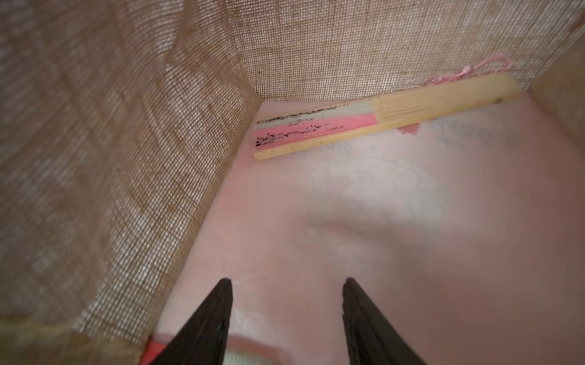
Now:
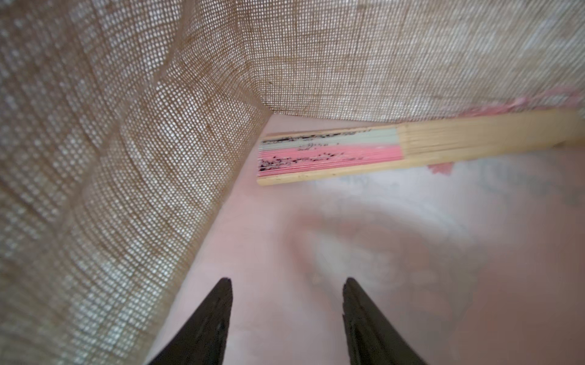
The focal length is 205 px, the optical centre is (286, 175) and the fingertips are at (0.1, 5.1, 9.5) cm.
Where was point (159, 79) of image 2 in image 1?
[168, 61]
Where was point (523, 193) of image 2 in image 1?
[475, 142]
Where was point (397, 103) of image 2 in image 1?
[371, 81]
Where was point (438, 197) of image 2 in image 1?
[408, 153]
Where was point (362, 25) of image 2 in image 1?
[335, 14]
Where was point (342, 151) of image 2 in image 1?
[326, 122]
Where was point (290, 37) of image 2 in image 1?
[275, 29]
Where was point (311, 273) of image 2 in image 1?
[307, 226]
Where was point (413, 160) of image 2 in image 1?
[386, 123]
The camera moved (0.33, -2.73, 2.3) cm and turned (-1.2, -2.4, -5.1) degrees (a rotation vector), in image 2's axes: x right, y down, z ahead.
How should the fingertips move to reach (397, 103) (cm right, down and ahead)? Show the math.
Same point in image 1: (371, 81)
Lens distortion: small, but non-square pixels can throw off triangulation
Depth by eye ≈ 17.1 cm
Right of the camera ≈ 9.4 cm
Down from the camera ≈ -5.6 cm
From the fingertips = (right, down, depth) - fingertips = (9.4, -5.6, 17.1) - (0.1, 5.1, 9.5) = (9.3, -10.7, 7.6) cm
If I closed now, would that point be between the fingertips? no
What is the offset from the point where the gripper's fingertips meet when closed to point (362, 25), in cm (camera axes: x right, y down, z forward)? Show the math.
Same point in image 1: (335, 14)
Lens distortion: small, but non-square pixels can throw off triangulation
Depth by eye ≈ 14.6 cm
Right of the camera ≈ 5.5 cm
Down from the camera ≈ -10.0 cm
From the fingertips = (right, down, depth) - fingertips = (5.5, -10.0, 14.6) - (0.1, 5.1, 9.5) = (5.4, -15.1, 5.1) cm
If I closed now, would that point be between the fingertips? no
